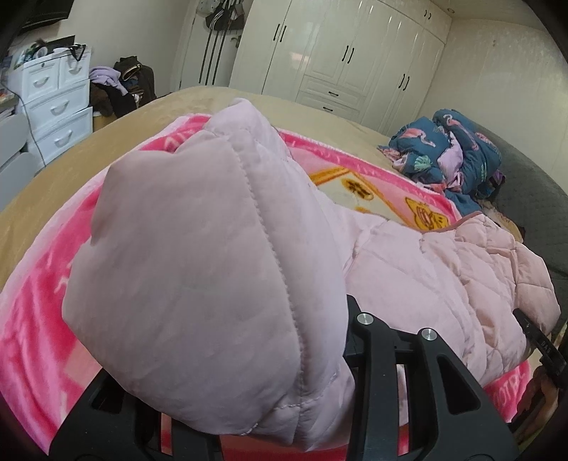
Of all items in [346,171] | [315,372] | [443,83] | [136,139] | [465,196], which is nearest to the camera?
[315,372]

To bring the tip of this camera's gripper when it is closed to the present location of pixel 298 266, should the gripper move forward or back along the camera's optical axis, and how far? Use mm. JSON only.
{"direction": "back", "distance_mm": 73}

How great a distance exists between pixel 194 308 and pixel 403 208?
2.051 ft

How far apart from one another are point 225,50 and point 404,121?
8.572ft

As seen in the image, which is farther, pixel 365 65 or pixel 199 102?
pixel 365 65

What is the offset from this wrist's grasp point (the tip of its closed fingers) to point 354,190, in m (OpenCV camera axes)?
(0.181, -0.125, 0.403)

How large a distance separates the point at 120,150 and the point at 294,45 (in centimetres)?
234.8

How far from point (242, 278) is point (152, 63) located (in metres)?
3.00

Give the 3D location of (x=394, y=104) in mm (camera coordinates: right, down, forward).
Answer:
(1417, -1547, 2228)

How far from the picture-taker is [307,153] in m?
0.60

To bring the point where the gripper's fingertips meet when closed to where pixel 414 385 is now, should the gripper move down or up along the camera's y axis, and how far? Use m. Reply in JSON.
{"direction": "down", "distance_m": 0.023}

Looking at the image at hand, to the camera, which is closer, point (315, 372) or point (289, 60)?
point (315, 372)

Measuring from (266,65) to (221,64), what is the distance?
90.2 centimetres

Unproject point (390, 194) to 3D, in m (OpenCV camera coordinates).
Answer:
(0.316, -0.091, 0.590)

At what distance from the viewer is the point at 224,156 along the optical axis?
61 millimetres

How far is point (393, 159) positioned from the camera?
98.8 centimetres

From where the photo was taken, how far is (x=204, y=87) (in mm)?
1183

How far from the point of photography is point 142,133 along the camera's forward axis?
47.5 cm

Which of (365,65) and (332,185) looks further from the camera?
(365,65)

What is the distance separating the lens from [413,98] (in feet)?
6.99

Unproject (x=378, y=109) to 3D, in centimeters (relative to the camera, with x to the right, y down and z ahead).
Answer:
(119.1, -147.2, 229.5)

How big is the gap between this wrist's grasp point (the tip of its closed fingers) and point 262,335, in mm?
79

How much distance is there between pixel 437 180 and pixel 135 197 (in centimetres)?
106.4

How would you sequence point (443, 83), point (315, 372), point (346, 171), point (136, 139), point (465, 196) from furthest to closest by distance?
point (443, 83), point (465, 196), point (346, 171), point (136, 139), point (315, 372)

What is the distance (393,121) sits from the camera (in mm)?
2391

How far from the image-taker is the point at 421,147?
0.85 meters

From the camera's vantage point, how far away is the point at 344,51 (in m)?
1.83
